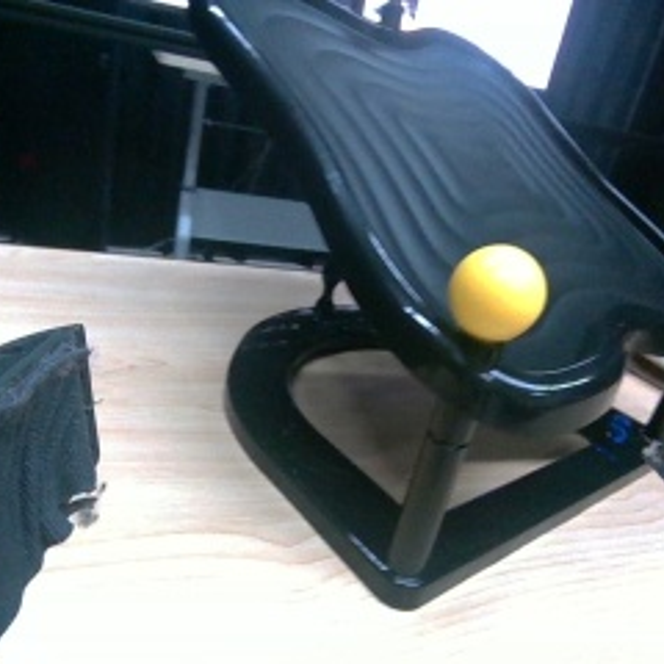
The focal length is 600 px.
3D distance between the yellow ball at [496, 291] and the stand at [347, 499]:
13.8 cm
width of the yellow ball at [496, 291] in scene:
3.0 cm
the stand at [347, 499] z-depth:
28.3 cm
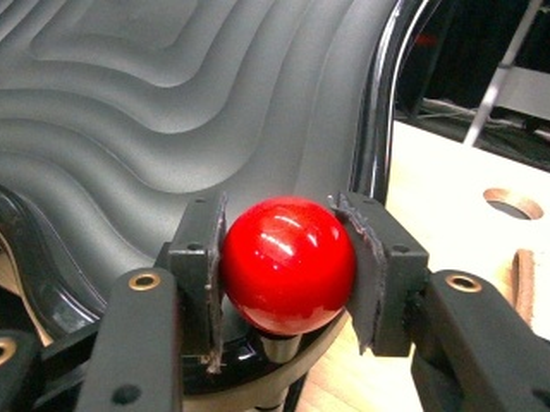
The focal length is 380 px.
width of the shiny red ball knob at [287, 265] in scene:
3.1 cm
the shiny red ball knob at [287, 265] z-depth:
8.0 cm
